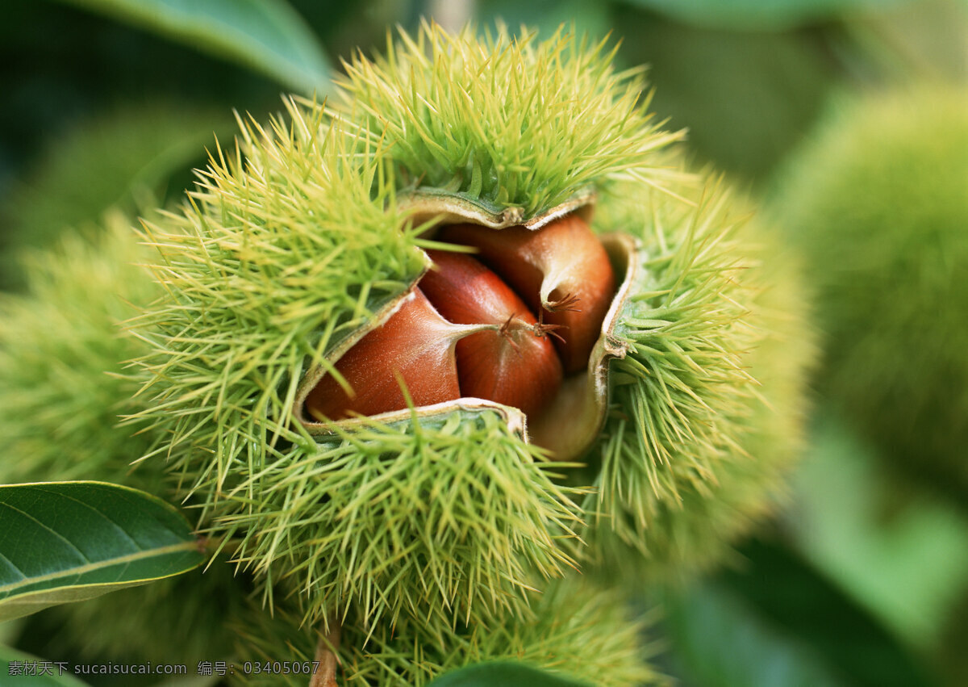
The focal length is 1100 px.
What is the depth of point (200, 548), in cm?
15.8
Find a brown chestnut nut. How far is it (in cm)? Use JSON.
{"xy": [391, 358], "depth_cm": 14.2}
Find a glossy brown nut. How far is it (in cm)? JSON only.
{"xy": [550, 276], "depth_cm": 14.9}
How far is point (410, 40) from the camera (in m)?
0.160
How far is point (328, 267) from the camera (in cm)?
13.5
